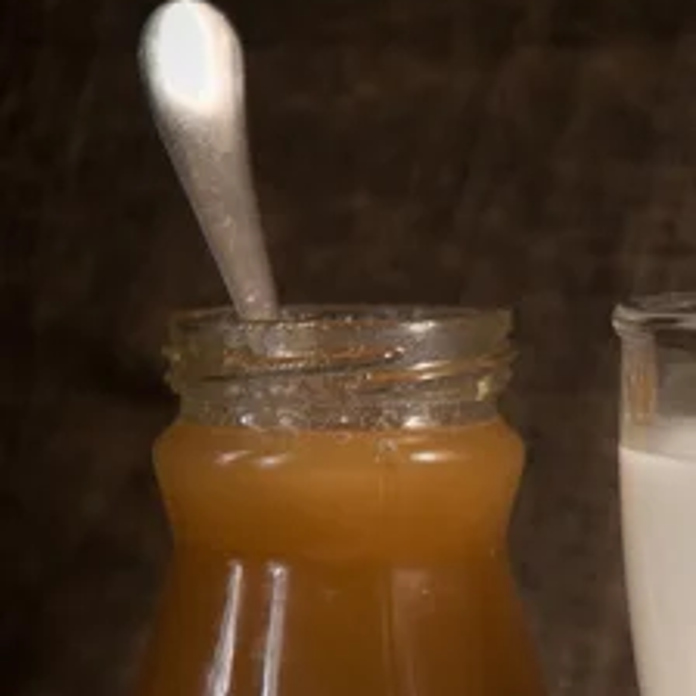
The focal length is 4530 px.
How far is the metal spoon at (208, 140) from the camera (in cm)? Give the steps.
Edges: (194, 0), (240, 317)
Real size parallel to the image plane ≈ 5.7 cm
Size in pixels = √((240 − 194)² + (317 − 0)²) = 320 px
Distance from the camera = focal length × real size ÷ size in pixels = 4530 × 5.7 ÷ 320 = 80.7 cm
